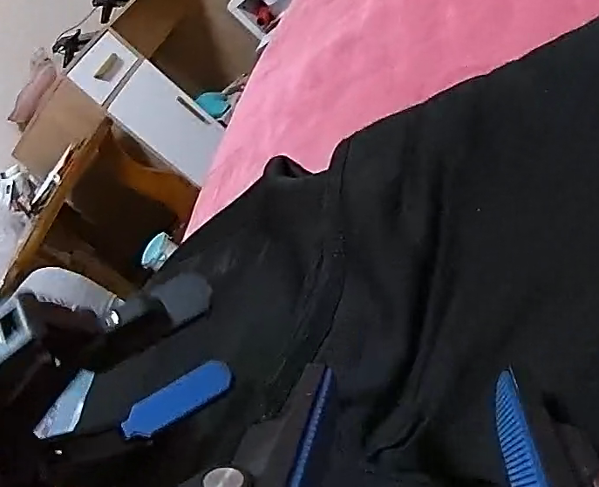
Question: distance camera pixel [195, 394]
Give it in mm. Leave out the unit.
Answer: 263

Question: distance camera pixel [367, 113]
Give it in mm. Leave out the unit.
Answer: 370

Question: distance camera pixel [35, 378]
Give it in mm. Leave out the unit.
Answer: 186

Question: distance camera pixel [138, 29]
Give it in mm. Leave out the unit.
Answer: 2012

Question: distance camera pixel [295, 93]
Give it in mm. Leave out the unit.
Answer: 547

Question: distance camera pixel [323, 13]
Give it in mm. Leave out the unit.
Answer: 668

